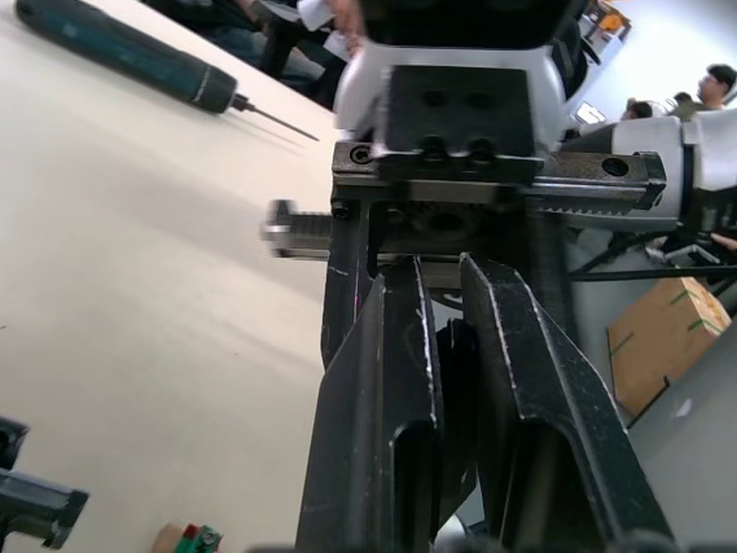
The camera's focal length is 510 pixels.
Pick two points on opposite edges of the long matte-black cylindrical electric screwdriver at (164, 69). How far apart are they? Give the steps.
True span ~ 4.0 cm
Endpoints: (156, 88), (175, 48)
Span in the image = sqrt((175 - 156)**2 + (88 - 48)**2) = 44 px
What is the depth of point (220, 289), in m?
0.32
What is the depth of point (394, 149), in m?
0.11
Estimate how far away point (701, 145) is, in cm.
27.9
